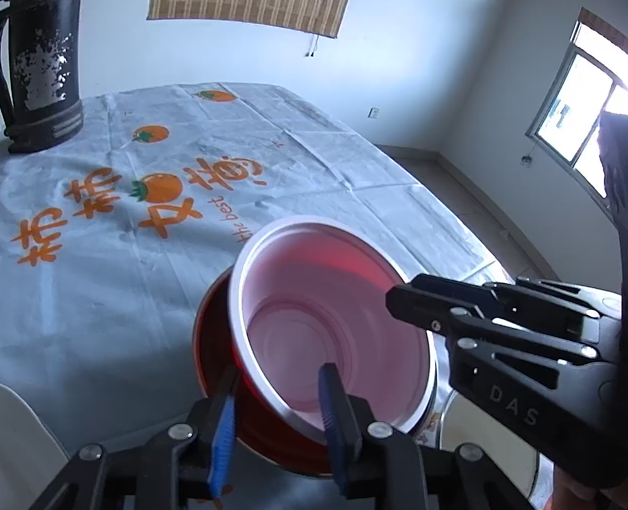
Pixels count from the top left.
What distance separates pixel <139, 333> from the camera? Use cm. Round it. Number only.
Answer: 17
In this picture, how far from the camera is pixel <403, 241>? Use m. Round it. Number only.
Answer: 0.34
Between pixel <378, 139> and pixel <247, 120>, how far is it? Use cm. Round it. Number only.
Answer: 237
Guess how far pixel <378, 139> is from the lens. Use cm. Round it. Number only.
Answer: 258
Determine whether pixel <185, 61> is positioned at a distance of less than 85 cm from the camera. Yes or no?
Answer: No
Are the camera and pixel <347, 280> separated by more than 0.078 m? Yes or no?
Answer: Yes
